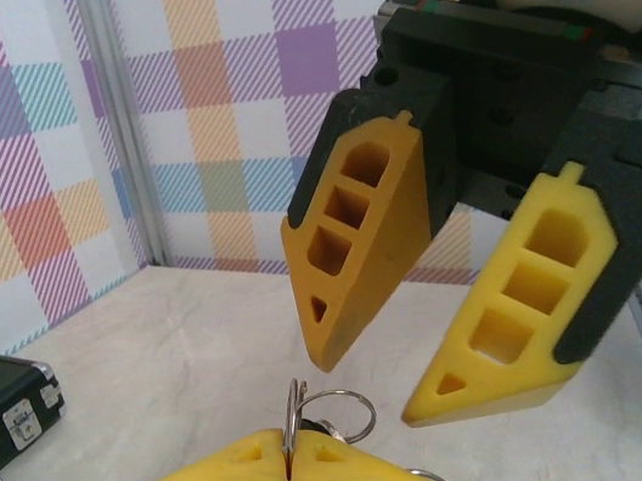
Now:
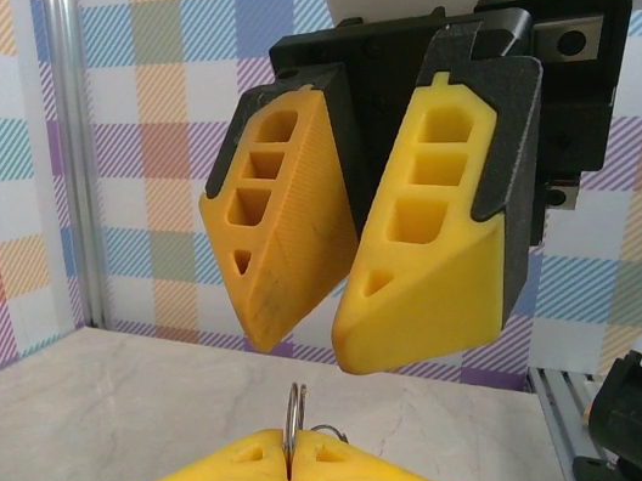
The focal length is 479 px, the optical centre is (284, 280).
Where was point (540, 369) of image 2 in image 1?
hidden
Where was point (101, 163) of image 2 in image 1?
[141, 98]
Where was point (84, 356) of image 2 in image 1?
[150, 293]
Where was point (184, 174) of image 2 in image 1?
[225, 98]
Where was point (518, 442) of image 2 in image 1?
[603, 346]
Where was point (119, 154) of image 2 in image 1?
[157, 87]
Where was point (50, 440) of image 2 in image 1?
[128, 372]
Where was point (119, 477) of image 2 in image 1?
[196, 403]
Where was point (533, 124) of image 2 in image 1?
moved
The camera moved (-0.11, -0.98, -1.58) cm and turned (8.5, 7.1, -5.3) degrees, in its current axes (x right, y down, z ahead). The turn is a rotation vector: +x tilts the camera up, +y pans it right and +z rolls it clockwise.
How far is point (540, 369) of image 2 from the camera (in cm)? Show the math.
Match in image 1: hidden, so can't triangulate
Depth by eye ≈ 66.8 cm
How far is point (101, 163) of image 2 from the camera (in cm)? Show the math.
Match in image 1: (141, 98)
Lens distortion: small
Without the rotation = (141, 98) rotated by (-8.5, -7.1, 5.3) degrees = (96, 155)
Disparity in y = 155 − 163 = -8 px, too small to triangulate
Depth by eye ≈ 81.6 cm
